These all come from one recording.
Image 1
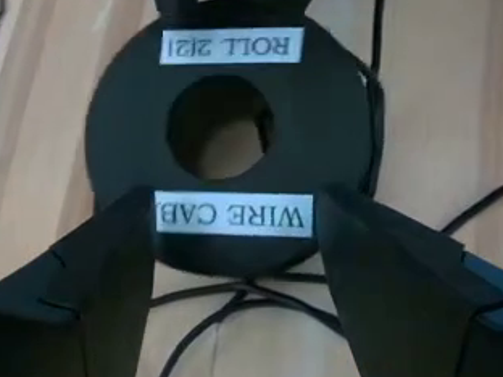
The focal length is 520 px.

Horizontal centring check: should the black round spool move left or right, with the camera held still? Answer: right
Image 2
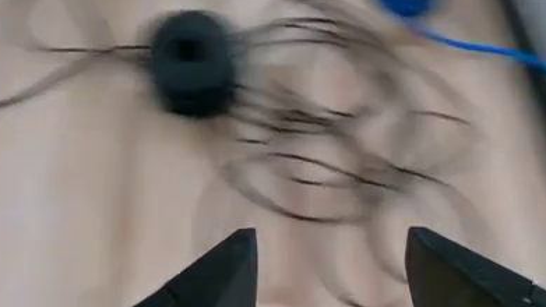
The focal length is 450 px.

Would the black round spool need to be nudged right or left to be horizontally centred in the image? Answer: right
